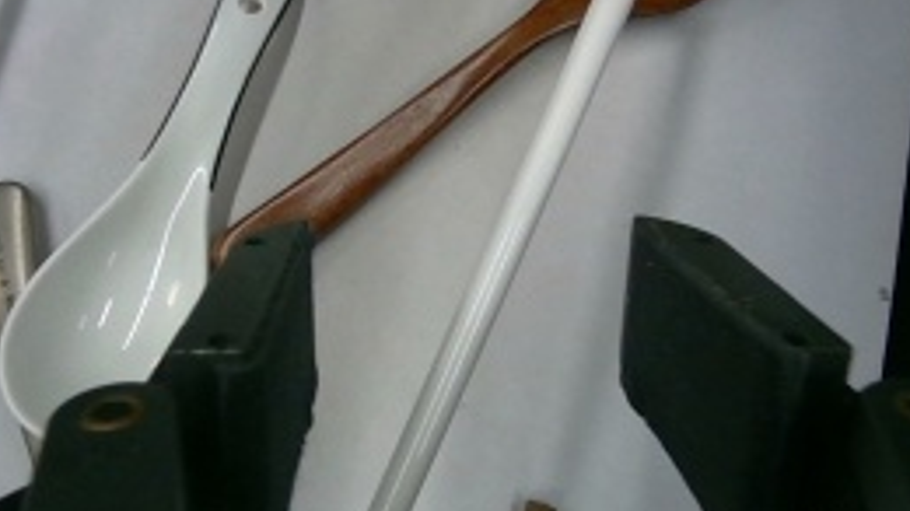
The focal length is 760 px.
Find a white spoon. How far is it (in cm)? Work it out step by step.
Position in the image: (113, 292)
Edge pixels: (26, 425), (299, 6)
Size in pixels = √((299 − 26)² + (425 − 6)²) = 500 px
True size ≈ 12.4 cm
Depth = focal length × true size ÷ size in pixels = 760 × 12.4 ÷ 500 = 18.8 cm
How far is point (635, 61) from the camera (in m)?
0.20
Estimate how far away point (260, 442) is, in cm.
7.4
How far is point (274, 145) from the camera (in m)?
0.20
